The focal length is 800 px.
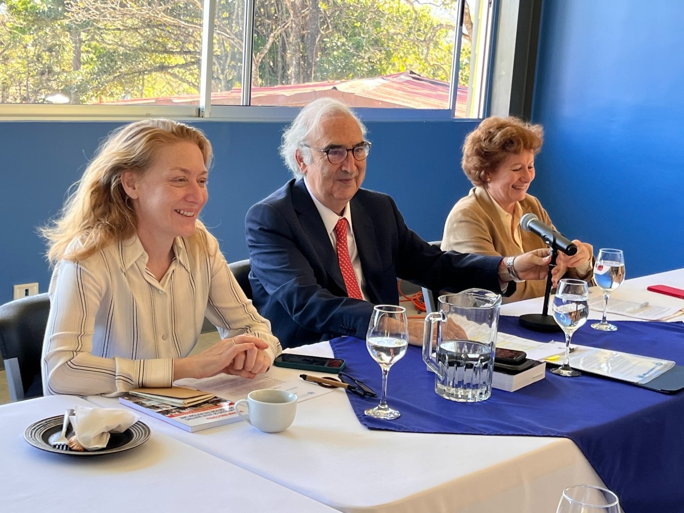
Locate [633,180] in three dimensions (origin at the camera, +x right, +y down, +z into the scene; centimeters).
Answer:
(193, -50, 528)

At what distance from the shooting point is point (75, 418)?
1.27m

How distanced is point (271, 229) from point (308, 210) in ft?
0.52

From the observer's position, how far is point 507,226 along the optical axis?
3031 millimetres

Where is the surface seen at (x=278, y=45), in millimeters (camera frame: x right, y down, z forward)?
(-366, -1209, 4578)

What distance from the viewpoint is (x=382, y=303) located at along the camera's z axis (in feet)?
8.46

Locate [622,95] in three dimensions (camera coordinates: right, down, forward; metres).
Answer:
(1.86, -1.06, 5.29)

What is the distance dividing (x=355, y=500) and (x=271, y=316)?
1.32 metres

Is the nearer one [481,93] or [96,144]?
[96,144]

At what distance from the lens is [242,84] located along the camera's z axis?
4.47 meters

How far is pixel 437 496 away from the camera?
119 centimetres

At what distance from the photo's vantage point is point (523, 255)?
2527 mm

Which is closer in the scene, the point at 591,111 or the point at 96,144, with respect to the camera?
the point at 96,144

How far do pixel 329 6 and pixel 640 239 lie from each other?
253 cm

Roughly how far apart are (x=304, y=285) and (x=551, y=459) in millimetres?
1021

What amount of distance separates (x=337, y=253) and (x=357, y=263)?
0.31ft

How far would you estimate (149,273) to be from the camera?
1.85 m

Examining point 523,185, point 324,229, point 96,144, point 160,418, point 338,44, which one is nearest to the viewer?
point 160,418

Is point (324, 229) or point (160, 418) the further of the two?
point (324, 229)

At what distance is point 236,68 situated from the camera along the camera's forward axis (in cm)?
443

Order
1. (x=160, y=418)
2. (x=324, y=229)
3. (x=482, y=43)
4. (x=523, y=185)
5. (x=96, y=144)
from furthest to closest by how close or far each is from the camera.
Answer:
1. (x=482, y=43)
2. (x=96, y=144)
3. (x=523, y=185)
4. (x=324, y=229)
5. (x=160, y=418)

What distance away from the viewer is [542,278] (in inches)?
99.3

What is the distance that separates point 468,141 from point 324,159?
89cm
